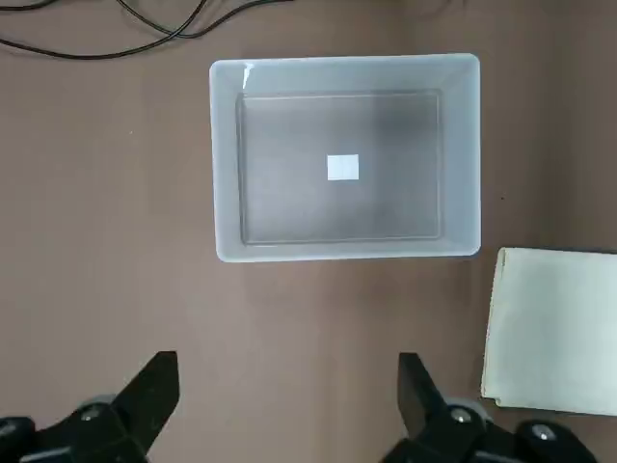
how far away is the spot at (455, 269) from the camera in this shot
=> It's roughly 557 mm from the lens.
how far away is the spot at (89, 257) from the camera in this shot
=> It's roughly 557 mm from the lens.
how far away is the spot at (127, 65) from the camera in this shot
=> It's roughly 540 mm from the lens.
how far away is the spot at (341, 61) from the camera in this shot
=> It's roughly 445 mm from the lens.
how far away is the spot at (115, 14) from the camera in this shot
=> It's roughly 536 mm from the lens.
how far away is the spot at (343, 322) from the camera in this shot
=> It's roughly 562 mm from the lens.
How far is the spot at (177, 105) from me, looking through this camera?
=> 544 mm, roughly.
